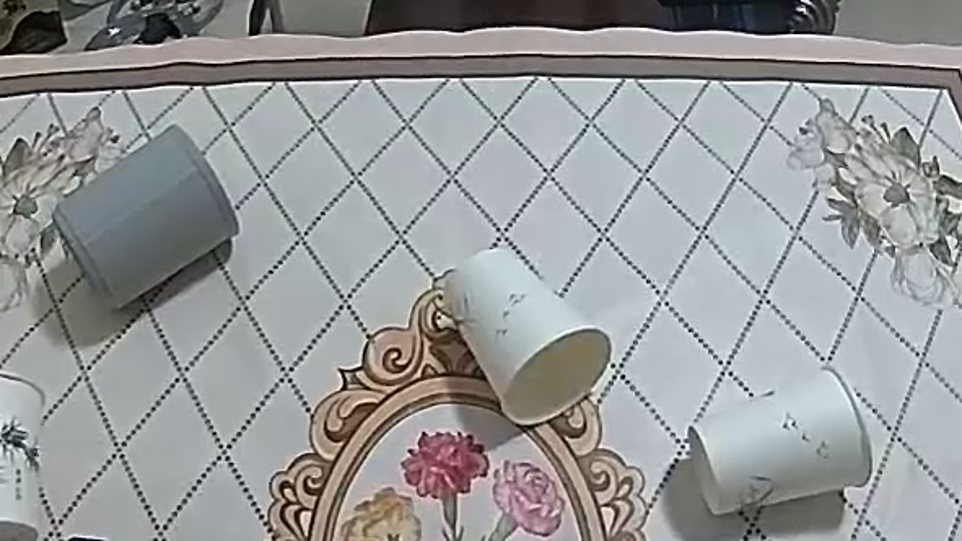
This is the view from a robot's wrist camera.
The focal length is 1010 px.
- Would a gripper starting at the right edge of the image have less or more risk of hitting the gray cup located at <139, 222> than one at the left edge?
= less
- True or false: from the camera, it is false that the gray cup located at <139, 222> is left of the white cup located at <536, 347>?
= false
